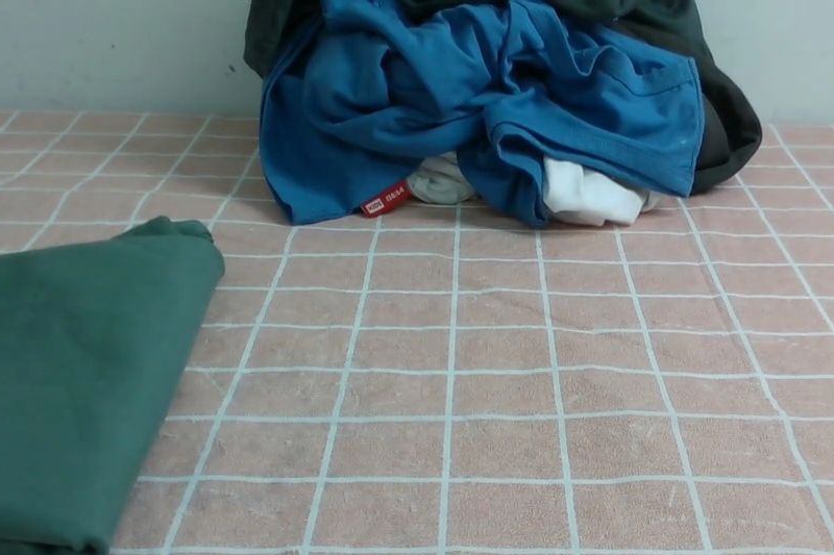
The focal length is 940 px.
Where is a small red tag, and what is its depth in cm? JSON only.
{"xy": [385, 200], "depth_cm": 58.8}
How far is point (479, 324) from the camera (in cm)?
47.6
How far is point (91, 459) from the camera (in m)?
0.335
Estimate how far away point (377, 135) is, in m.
0.557
